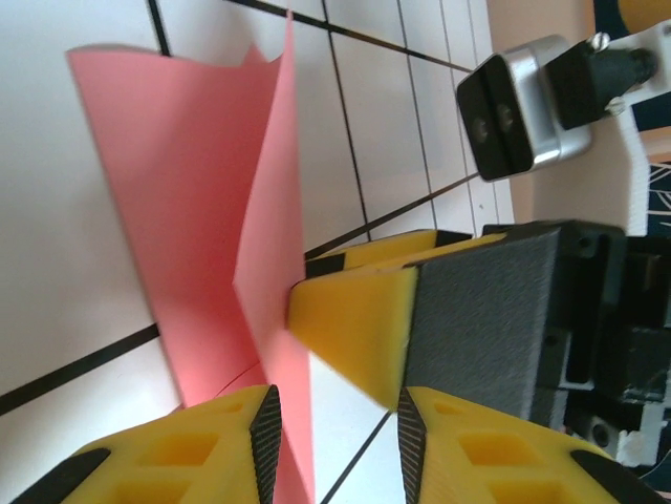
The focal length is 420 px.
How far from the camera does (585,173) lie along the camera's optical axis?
0.140 meters

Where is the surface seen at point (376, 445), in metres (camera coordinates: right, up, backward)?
(0.022, -0.098, -0.212)

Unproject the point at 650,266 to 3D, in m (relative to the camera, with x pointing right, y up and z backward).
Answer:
(0.081, -0.003, -0.105)

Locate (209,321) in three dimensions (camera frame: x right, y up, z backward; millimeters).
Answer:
(-39, -21, -131)

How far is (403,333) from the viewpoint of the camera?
3.76 inches

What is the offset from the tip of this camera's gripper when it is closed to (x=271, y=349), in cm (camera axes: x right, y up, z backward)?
(-1.9, 0.8, -2.2)

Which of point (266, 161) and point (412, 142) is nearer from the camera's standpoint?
point (266, 161)

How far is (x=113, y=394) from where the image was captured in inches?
4.12

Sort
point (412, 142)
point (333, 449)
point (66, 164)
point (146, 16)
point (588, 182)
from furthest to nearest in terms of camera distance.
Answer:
1. point (412, 142)
2. point (333, 449)
3. point (588, 182)
4. point (146, 16)
5. point (66, 164)

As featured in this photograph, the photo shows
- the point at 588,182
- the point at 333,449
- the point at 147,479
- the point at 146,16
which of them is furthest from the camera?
the point at 333,449

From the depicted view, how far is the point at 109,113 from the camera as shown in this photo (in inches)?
4.27

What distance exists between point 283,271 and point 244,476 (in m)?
0.065

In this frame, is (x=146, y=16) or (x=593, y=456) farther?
(x=146, y=16)

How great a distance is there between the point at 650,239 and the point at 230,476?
0.117 metres

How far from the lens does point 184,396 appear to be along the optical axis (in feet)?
0.398

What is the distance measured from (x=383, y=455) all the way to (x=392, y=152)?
0.170 m

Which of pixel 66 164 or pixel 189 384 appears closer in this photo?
pixel 66 164

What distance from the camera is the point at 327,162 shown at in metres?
0.192

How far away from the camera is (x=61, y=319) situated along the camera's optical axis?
9.6cm

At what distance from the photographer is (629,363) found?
0.330 ft

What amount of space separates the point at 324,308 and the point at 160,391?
52mm

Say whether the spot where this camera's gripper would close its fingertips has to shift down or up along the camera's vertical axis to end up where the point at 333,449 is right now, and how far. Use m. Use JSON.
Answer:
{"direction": "down", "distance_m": 0.052}

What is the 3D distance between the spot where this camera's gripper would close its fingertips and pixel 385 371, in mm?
13

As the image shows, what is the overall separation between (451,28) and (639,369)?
1.169 feet

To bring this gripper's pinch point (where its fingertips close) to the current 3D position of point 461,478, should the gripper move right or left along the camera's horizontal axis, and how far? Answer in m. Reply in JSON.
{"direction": "right", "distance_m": 0.016}

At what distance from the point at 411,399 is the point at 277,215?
6.4 cm

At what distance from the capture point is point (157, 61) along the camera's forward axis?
121 millimetres
